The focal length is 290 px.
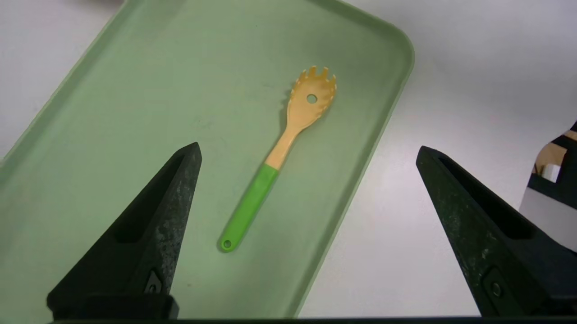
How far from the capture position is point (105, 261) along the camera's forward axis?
0.07 meters

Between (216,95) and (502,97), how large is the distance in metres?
0.28

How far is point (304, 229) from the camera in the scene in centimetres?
24.5

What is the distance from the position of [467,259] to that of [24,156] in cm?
32.5

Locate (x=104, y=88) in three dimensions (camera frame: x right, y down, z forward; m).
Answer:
(-0.169, -0.070, 0.267)

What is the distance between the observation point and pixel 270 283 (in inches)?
9.25

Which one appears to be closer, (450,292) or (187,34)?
(450,292)

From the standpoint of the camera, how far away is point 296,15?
291 millimetres

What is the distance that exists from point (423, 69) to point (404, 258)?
17.9cm

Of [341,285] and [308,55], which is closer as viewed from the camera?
[341,285]

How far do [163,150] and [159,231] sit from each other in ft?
0.64

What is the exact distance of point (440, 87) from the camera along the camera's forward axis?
279 millimetres

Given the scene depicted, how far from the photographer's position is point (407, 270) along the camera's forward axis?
242mm

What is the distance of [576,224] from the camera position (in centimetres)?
29.6

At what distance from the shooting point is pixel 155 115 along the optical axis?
263 millimetres

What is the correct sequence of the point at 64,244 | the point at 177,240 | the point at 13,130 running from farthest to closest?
1. the point at 13,130
2. the point at 64,244
3. the point at 177,240

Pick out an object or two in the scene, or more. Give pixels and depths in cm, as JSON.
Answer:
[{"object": "green tray", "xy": [148, 113], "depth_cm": 26.3}]

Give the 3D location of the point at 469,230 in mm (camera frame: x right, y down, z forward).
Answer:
(55, 20, 87)
